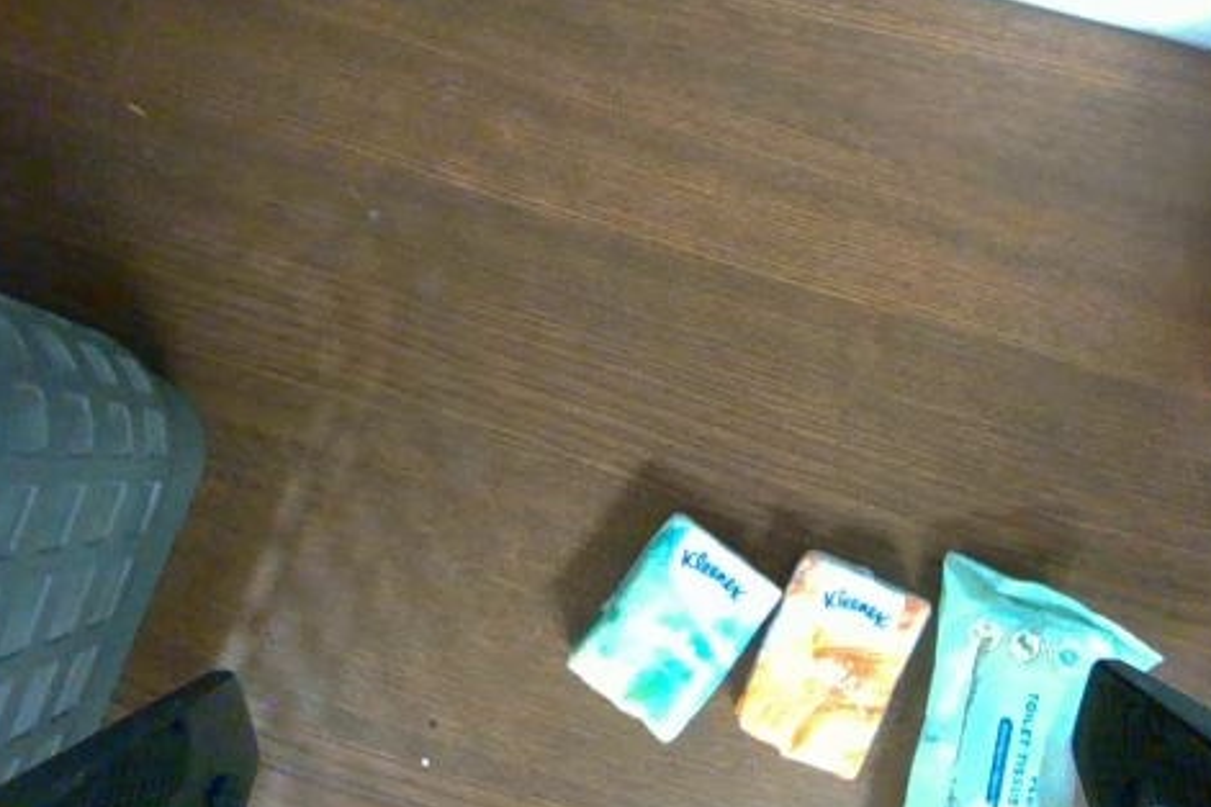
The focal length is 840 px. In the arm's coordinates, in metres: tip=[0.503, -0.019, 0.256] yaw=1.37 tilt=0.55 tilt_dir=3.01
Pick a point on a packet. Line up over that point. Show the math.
Packet: pixel (687, 607)
Going straight down, the gripper lands at: (696, 561)
Gap right in the picture ≈ -0.003 m
Gap up in the picture ≈ -0.018 m
Picture right, in the arm's axes = (cos(yaw), sin(yaw)) = (cos(1.37), sin(1.37)) = (0.199, 0.980)
Picture up, in the arm's axes = (-sin(yaw), cos(yaw)) = (-0.980, 0.199)
Move = gap right · picture right + gap up · picture up = -0.003 · (0.199, 0.980) + (-0.018) · (-0.980, 0.199) = (0.017, -0.007) m
Goal = tip + move = (0.503, -0.019) + (0.017, -0.007) = (0.520, -0.026) m
Distance to move = √(0.017² + (-0.007)²) = 0.018 m
Lined up before moving (within 0.02 m)? 0.018 < 0.02, so yes
